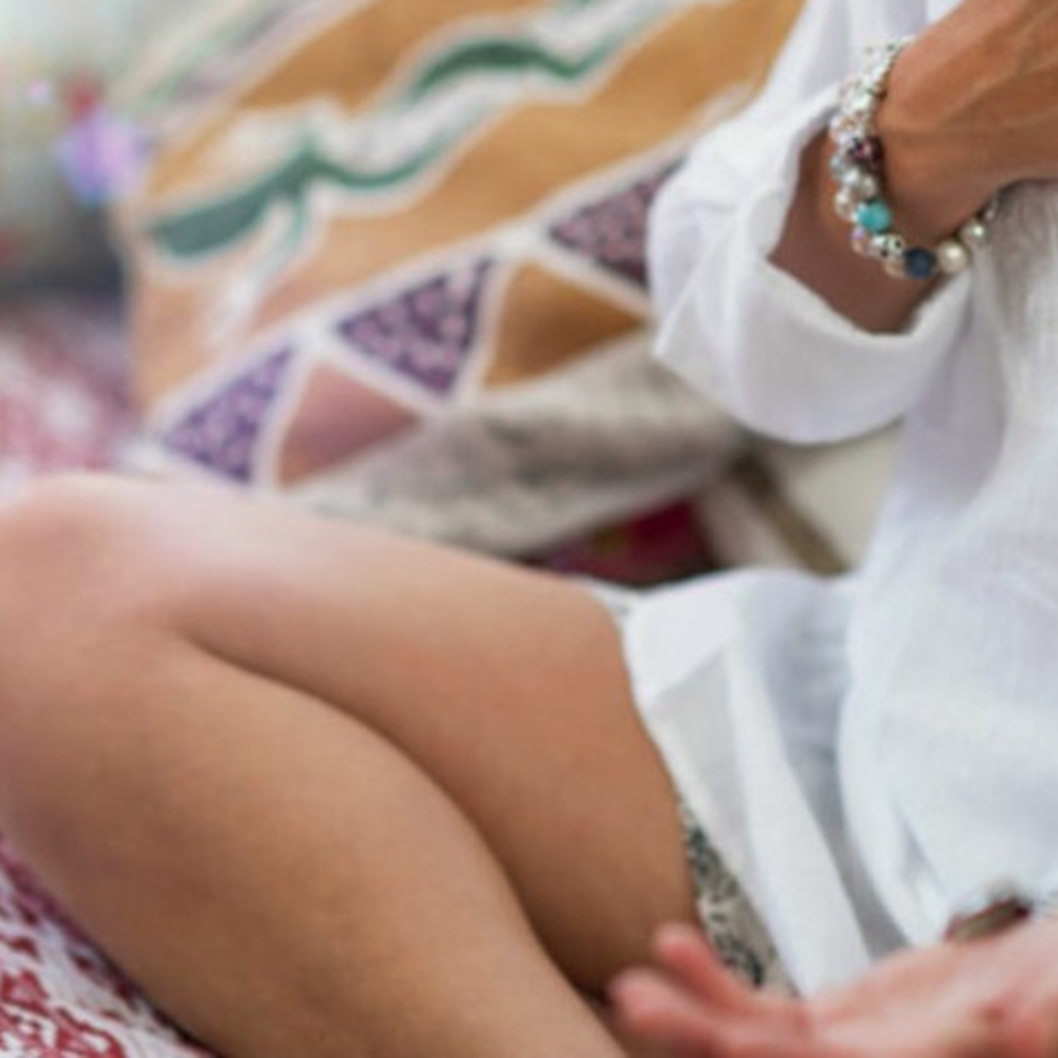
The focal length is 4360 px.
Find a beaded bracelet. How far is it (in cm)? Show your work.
Location: (874, 196)
Opposite edges: (847, 85), (923, 278)
Size in pixels = √((923 - 847)² + (278 - 85)²) = 207 px
Real size ≈ 6.7 cm
Depth = focal length · real size / size in pixels = 4360 · 6.7 / 207 = 141.1 cm
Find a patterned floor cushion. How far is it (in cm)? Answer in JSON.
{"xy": [470, 138], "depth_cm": 190.1}
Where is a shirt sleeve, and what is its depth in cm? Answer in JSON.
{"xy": [761, 150], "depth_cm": 145.8}
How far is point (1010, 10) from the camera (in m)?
1.365
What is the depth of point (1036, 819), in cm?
139.0
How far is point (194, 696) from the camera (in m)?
1.423
